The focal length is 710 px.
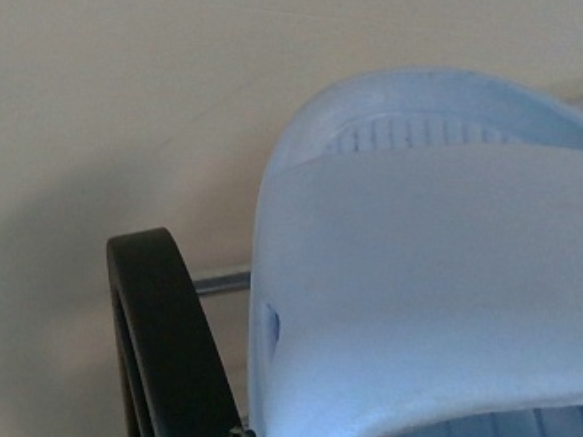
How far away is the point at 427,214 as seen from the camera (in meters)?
0.11

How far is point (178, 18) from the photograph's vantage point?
0.685 ft

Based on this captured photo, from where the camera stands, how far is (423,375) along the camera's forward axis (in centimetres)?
7.4

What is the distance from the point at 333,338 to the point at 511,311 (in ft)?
0.07

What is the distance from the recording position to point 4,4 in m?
0.19

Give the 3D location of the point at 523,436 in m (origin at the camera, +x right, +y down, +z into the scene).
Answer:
(0.051, 0.049, 0.160)

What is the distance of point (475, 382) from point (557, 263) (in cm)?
2.8

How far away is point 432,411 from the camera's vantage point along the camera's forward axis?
7.2cm

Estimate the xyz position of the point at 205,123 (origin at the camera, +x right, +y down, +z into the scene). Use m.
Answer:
(-0.029, -0.032, 0.243)

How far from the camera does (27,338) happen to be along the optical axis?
1.016 ft

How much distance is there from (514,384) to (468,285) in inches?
0.72

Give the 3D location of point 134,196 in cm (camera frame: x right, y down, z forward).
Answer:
(-5.8, -0.8, 25.9)

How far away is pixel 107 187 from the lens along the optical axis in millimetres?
251

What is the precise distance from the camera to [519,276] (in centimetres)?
9.0

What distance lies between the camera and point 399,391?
0.240 ft
